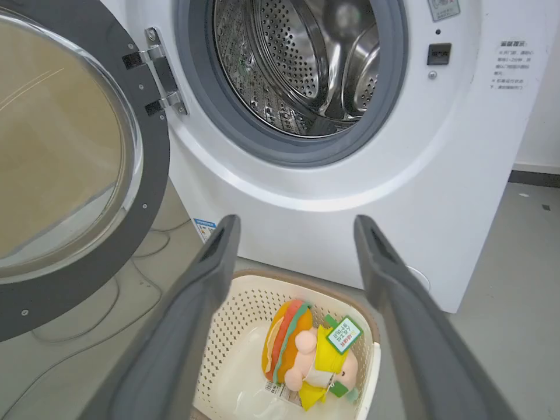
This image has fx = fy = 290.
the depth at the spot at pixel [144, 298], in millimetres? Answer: About 753 millimetres.
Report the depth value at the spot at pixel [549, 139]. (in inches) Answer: About 27 inches.
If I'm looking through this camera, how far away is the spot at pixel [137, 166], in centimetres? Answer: About 47 centimetres.
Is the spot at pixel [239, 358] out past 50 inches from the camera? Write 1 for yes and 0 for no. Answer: 0
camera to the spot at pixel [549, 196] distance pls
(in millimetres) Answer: About 744 millimetres.
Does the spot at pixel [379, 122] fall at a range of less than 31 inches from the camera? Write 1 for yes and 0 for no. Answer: 1
